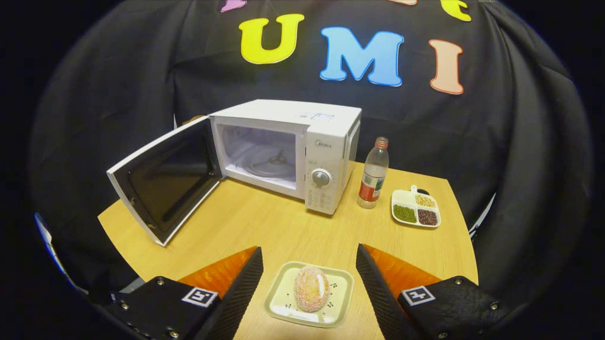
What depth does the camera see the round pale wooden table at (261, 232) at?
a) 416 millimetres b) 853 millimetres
a)
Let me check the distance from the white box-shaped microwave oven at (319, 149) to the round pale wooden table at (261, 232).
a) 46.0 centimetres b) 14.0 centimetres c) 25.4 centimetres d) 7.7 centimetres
c)
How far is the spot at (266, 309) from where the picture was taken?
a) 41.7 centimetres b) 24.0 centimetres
b)
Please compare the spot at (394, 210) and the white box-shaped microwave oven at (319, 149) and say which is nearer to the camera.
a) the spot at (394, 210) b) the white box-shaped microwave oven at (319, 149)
b)
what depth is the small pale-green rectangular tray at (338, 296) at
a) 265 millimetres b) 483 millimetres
a)
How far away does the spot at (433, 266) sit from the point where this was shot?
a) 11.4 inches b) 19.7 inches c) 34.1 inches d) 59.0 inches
a)
